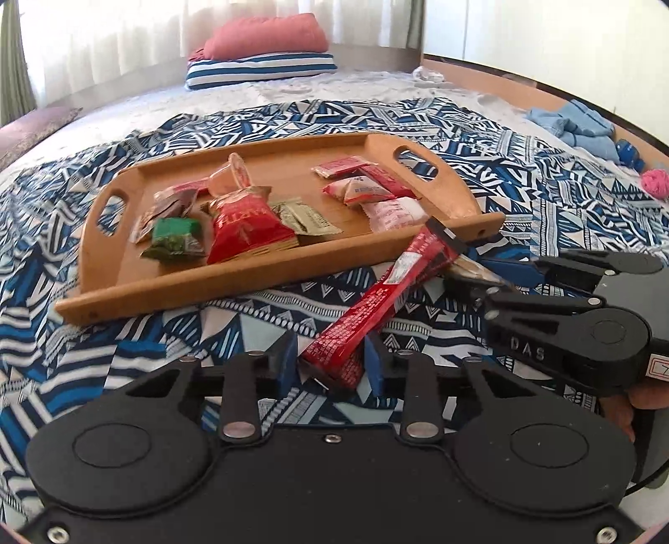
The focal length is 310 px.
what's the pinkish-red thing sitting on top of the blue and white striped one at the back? a pillow or folded bedding
Could you work out the distance between the white packet at 393,214 and the jelly cup at 234,172, in centimeters? ~14.6 cm
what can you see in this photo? there's a bed with a patterned cover, a tray of small wrapped snacks, a long red packet, pillows, some bunched blue cloth, curtains and black grippers.
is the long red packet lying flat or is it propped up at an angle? it's tilted, with its upper end leaning over the edge of the tray.
